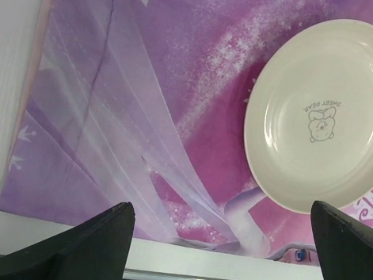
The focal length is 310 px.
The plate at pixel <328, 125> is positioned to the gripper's right.
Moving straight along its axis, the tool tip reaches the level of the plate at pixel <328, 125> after 0.174 m.
